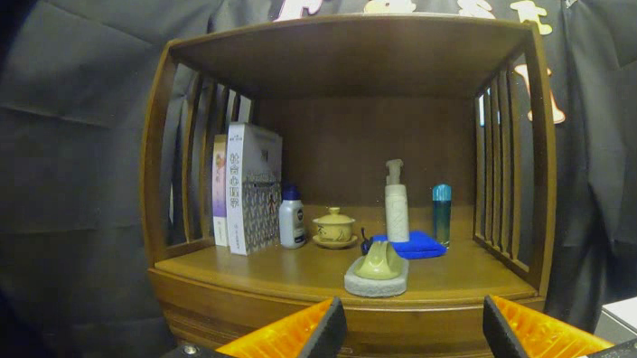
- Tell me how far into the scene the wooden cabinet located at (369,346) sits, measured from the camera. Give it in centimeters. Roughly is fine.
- about 29 centimeters
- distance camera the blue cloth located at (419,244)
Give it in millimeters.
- about 479 millimeters
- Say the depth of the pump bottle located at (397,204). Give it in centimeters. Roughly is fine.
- about 55 centimeters
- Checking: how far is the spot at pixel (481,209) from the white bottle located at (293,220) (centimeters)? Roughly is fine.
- about 38 centimeters
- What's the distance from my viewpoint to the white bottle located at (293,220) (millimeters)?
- about 556 millimeters
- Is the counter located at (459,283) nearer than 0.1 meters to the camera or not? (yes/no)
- no
